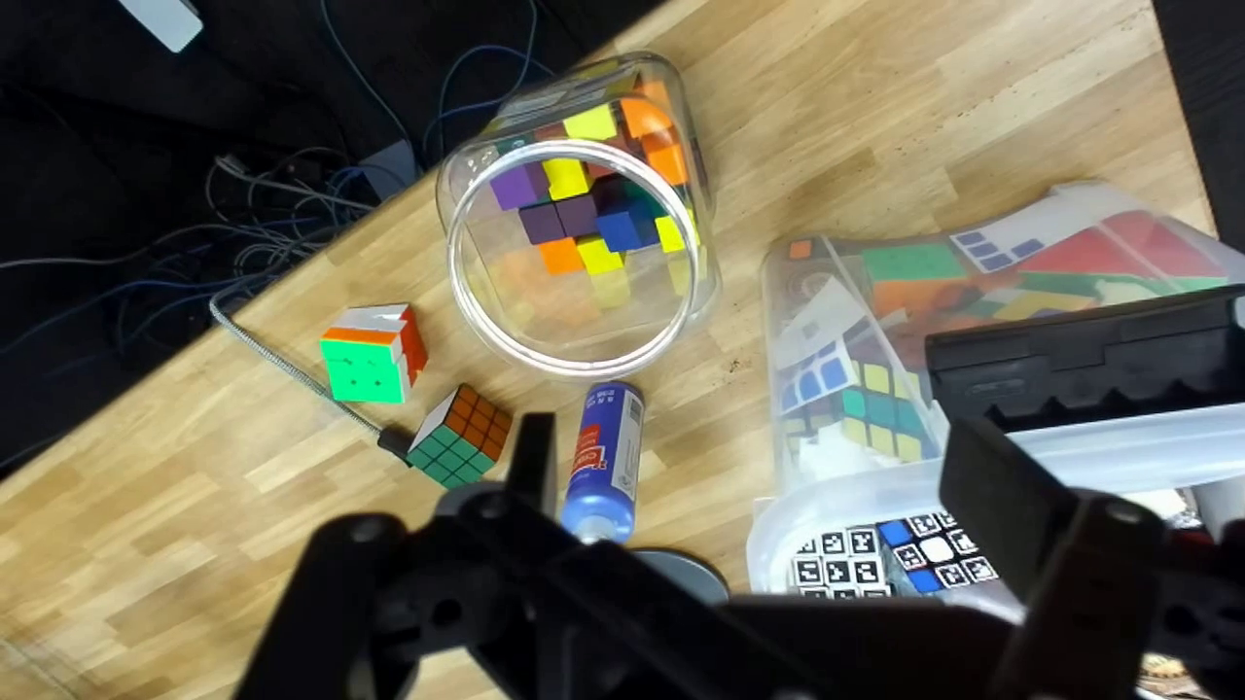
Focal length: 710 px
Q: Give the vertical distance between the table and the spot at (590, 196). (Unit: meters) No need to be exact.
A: 0.07 m
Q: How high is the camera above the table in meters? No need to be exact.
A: 0.49 m
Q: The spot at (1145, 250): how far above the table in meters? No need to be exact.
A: 0.11 m
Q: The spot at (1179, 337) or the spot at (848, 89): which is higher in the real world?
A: the spot at (1179, 337)
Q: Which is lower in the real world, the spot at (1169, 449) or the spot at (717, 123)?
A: the spot at (717, 123)
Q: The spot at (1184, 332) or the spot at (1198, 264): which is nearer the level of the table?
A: the spot at (1198, 264)
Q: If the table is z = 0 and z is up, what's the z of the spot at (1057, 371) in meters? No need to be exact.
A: 0.23 m
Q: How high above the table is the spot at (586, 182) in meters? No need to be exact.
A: 0.07 m
